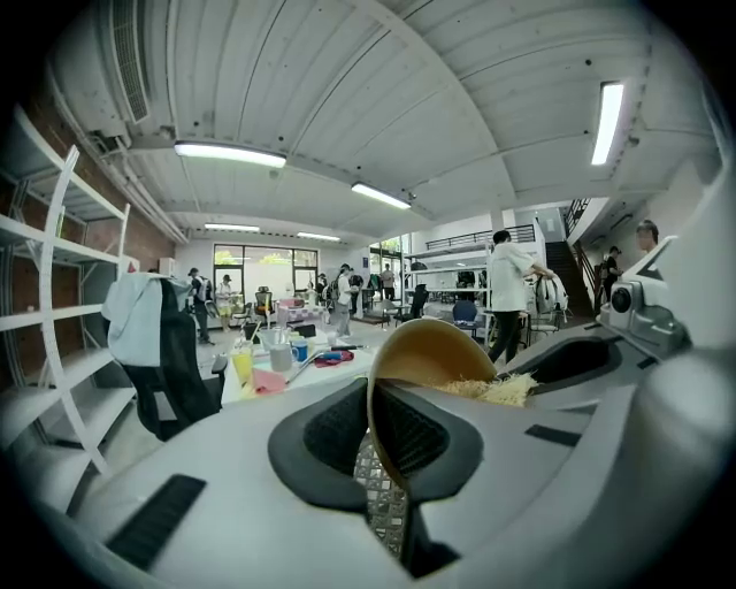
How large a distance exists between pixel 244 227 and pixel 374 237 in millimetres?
3403

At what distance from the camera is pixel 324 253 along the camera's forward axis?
16.911ft

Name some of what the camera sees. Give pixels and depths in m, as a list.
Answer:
- tan bowl (436,349): 0.137 m

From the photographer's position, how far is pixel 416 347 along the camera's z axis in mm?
135

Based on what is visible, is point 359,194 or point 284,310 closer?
point 284,310

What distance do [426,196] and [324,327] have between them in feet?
10.28

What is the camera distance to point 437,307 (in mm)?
3557

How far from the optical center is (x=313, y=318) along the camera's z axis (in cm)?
260.7

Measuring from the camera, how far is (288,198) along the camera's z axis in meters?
2.99

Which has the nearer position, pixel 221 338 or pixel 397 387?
pixel 397 387

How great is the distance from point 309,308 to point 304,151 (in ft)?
7.35

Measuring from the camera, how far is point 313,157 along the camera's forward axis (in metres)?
1.97

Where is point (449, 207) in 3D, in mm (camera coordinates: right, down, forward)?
(1840, -1958, 3504)

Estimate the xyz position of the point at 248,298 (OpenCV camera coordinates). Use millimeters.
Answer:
(-3434, 148, 4416)

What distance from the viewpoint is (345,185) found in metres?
2.44

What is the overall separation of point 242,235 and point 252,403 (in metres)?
5.28

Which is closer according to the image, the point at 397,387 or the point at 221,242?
the point at 397,387

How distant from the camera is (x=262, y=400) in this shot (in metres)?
0.43
